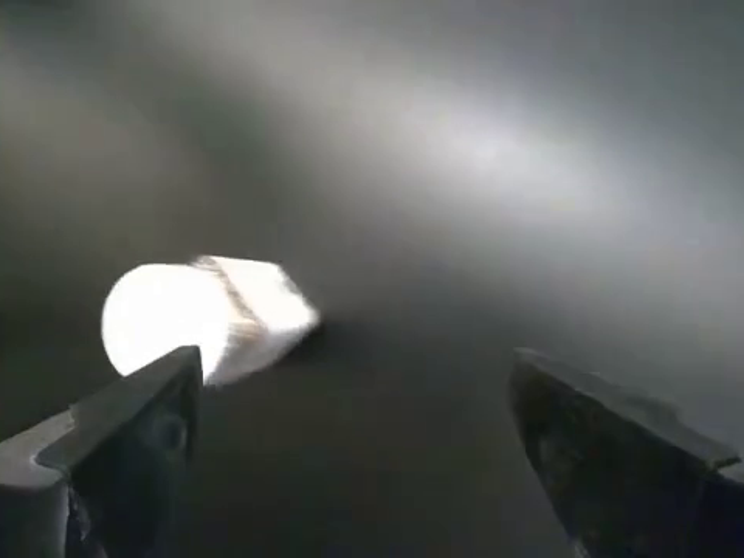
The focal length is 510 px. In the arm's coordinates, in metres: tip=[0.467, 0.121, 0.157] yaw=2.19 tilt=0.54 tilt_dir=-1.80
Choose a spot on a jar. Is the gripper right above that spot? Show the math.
Jar: at (200, 316)
Where the gripper would land: (437, 328)
Gap right in the image ≈ -0.070 m
Gap up in the image ≈ 0.008 m
Image right, in the arm's axes = (cos(yaw), sin(yaw)) = (cos(2.19), sin(2.19)) = (-0.580, 0.814)
Image up, in the arm's axes = (-sin(yaw), cos(yaw)) = (-0.814, -0.580)
Move = gap right × image right + gap up × image up = -0.070 × (-0.580, 0.814) + 0.008 × (-0.814, -0.580) = (0.034, -0.062) m
Target = tip + move = (0.467, 0.121) + (0.034, -0.062) = (0.501, 0.059) m
Distance to move = √(0.034² + (-0.062)²) = 0.071 m
Lined up (within 0.02 m)? 0.071 ≥ 0.02, so no
